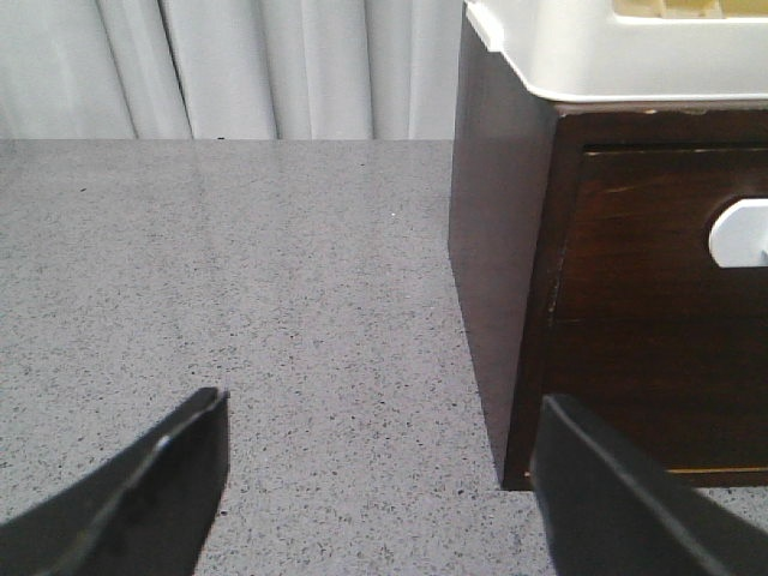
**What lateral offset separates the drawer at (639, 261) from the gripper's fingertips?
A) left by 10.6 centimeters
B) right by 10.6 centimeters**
B) right by 10.6 centimeters

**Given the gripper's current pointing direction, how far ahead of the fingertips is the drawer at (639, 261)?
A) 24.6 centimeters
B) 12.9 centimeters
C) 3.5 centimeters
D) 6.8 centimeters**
B) 12.9 centimeters

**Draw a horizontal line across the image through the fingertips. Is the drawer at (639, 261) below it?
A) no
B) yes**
A) no

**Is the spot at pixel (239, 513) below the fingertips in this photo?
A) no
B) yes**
B) yes

